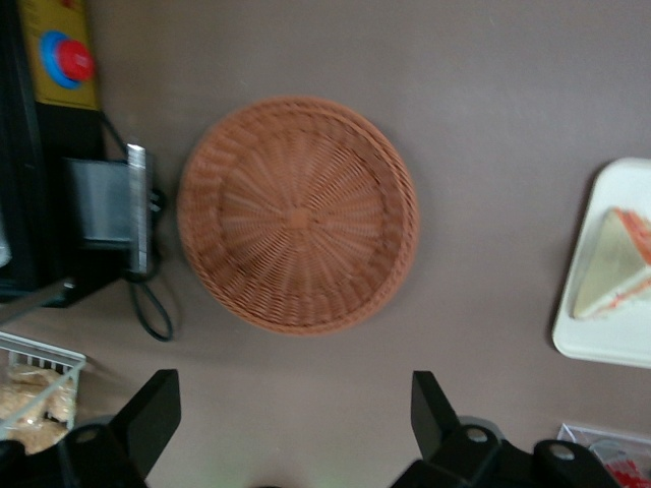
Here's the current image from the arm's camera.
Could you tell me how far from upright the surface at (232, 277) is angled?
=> 36°
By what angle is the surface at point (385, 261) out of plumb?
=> 34°
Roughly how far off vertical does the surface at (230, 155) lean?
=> 37°
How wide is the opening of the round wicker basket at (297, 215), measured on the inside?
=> 0.273 metres
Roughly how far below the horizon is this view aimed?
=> 74°
